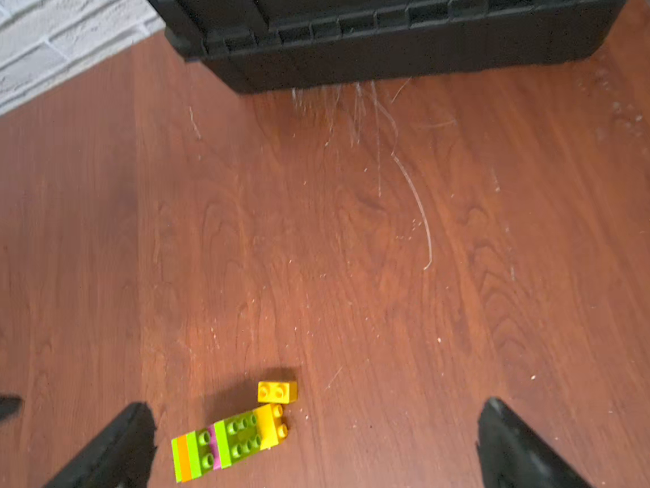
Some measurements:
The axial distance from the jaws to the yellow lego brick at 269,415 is 17 centimeters.
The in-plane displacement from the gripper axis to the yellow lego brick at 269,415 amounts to 5 centimeters left and 23 centimeters down.
